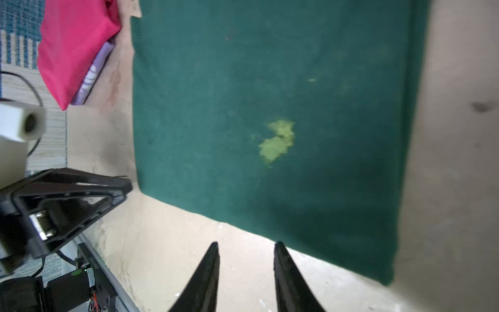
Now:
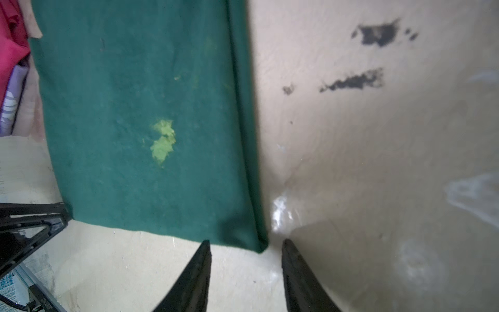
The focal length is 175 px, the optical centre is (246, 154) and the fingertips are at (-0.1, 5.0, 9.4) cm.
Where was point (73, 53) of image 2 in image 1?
[179, 37]
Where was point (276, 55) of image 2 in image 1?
[470, 65]
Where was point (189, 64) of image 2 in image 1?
[335, 68]
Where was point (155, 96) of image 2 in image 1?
[280, 95]
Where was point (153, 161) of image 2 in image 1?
[259, 159]
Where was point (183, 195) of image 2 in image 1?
[291, 201]
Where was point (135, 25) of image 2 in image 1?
[272, 19]
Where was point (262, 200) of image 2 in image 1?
[402, 226]
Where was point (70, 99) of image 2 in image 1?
[162, 80]
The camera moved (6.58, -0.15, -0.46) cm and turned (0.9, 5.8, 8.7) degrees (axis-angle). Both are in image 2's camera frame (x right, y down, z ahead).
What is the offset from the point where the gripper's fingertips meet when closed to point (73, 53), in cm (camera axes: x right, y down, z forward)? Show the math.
In image 1: (179, 37)
Lens distortion: small
Without the rotation = (179, 37) rotated by (-0.9, -5.8, -8.7) degrees = (141, 48)
Parallax in x = 141 − 73 = 68 px
Pixels from centre = 141 − 246 = -105 px
Depth = (focal length × move right − pixels from centre × move ahead) / parallax = (175 × 6.58 − (-105) × (-0.46)) / 68 = (1151.5 − 48.3) / 68 = 1103.2 / 68 = 16.2 cm
Right of the camera ≈ -16.1 cm
Down from the camera ≈ -8.8 cm
From the fingertips = (right, down, depth) − fingertips = (-16.1, -8.8, 16.2) − (-0.1, 5.0, 9.4) = (-16.0, -13.8, 6.8) cm
Would closing now pinch that exact spot? no
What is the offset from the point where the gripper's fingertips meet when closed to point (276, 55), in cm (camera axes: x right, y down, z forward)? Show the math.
In image 1: (470, 65)
Lens distortion: small
Without the rotation = (470, 65) rotated by (-0.9, -5.8, -8.7) degrees = (414, 50)
Parallax in x = 414 − 276 = 138 px
Pixels from centre = 414 − 246 = 168 px
Depth = (focal length × move right − pixels from centre × move ahead) / parallax = (175 × 6.58 − 168 × (-0.46)) / 138 = (1151.5 − (-77.28)) / 138 = 1228.78 / 138 = 8.9 cm
Right of the camera ≈ 1.5 cm
Down from the camera ≈ -4.7 cm
From the fingertips = (right, down, depth) − fingertips = (1.5, -4.7, 8.9) − (-0.1, 5.0, 9.4) = (1.6, -9.7, -0.5) cm
Would closing now pinch that exact spot? no
